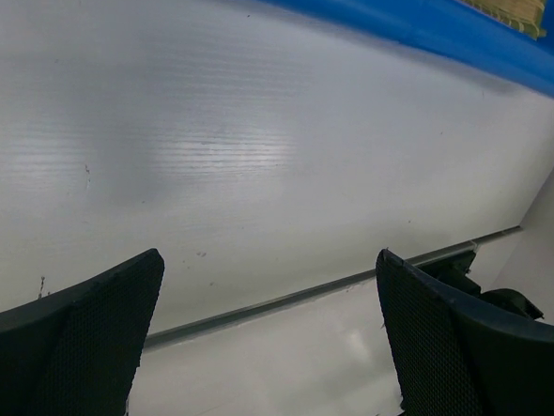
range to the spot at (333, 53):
0.29 metres.
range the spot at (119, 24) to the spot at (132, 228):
0.14 metres.
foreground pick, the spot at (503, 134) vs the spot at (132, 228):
The spot at (132, 228).
